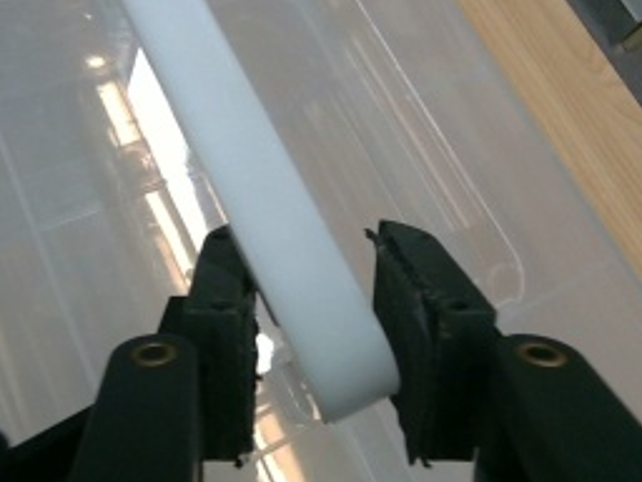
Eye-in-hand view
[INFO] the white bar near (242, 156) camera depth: 3.7 inches
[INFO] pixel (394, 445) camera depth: 11.7 inches
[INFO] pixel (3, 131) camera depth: 11.4 inches
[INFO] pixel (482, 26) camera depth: 16.8 inches
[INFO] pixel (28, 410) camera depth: 9.8 inches
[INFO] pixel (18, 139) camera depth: 11.5 inches
